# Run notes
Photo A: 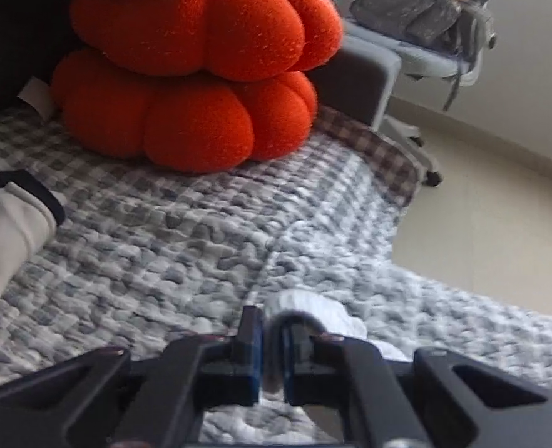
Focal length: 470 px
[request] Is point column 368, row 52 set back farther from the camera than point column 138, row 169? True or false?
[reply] true
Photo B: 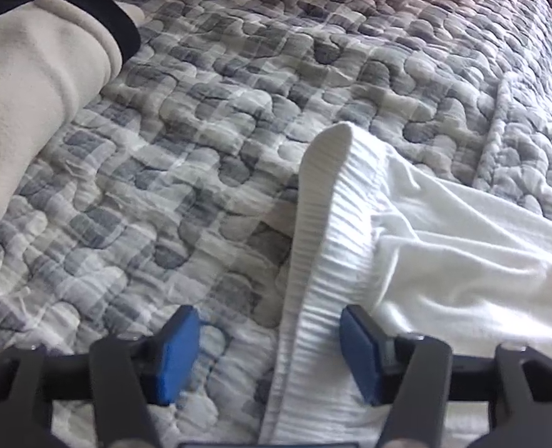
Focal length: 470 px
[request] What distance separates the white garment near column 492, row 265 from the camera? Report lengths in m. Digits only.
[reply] 0.16
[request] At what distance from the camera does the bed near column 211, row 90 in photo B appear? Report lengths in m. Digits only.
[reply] 0.23
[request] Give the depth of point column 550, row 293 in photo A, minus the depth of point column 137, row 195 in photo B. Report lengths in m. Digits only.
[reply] 1.03
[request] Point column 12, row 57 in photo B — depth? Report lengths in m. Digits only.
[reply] 0.18
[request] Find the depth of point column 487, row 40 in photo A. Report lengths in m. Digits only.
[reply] 1.43
